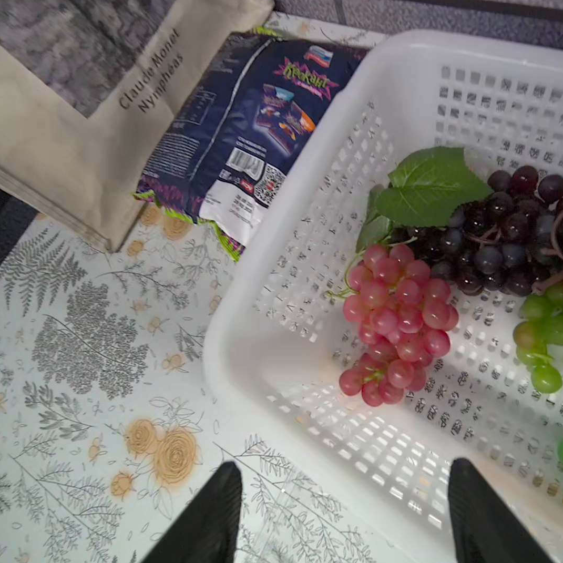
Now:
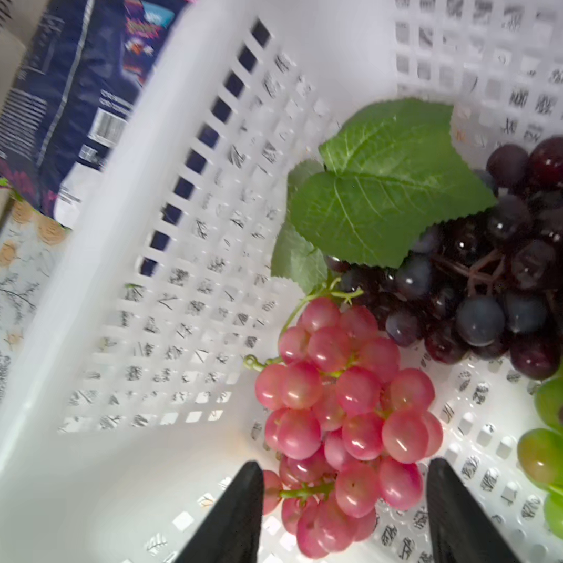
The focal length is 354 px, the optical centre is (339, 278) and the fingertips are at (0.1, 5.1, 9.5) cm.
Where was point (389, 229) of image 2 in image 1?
[435, 209]
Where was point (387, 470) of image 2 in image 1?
[427, 336]
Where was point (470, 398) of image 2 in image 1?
[482, 324]
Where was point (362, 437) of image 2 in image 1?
[411, 318]
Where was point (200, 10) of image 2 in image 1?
[347, 94]
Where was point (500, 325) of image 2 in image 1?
[500, 261]
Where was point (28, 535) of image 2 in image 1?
[240, 362]
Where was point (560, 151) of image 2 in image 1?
[528, 173]
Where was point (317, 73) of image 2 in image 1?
[389, 131]
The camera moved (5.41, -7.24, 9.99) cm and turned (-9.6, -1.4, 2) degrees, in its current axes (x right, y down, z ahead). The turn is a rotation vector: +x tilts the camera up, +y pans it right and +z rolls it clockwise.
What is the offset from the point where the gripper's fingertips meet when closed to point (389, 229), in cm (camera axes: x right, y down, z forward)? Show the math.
Match in image 1: (435, 209)
Lens distortion: small
Corrected for the turn = (435, 209) rotated by (9.6, 1.4, -2) degrees = (446, 140)
Parallax in y = 140 − 229 = -89 px
Pixels from centre = 140 − 278 = -138 px
Depth = (focal length × move down − pixels from centre × move ahead) / parallax = (354 × (-7.24) − (-138) × 9.99) / (-89) = (-2562.96 − (-1378.62)) / (-89) = -1184.34 / (-89) = 13.3 cm
Right of the camera = (x − centre x) × depth / focal length = (389 − 339) × 13.3 / 354 = 1.9 cm
Down from the camera = (y − centre y) × depth / focal length = (229 − 278) × 13.3 / 354 = -1.8 cm
Offset = (right, down, depth) − fingertips = (1.9, -1.8, 13.3) − (0.1, 5.1, 9.5) = (1.8, -6.9, 3.8) cm
Between the fingers? no
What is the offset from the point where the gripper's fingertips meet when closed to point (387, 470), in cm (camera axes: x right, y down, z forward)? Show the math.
Match in image 1: (427, 336)
Lens distortion: small
Corrected for the turn = (427, 336) rotated by (9.6, 1.4, -2) degrees = (436, 273)
Parallax in y = 273 − 470 = -197 px
Pixels from centre = 273 − 278 = -5 px
Depth = (focal length × move down − pixels from centre × move ahead) / parallax = (354 × (-7.24) − (-5) × 9.99) / (-197) = (-2562.96 − (-49.95)) / (-197) = -2513.01 / (-197) = 12.8 cm
Right of the camera ≈ 1.7 cm
Down from the camera ≈ 6.5 cm
Offset = (right, down, depth) − fingertips = (1.7, 6.5, 12.8) − (0.1, 5.1, 9.5) = (1.6, 1.4, 3.3) cm
Between the fingers? no
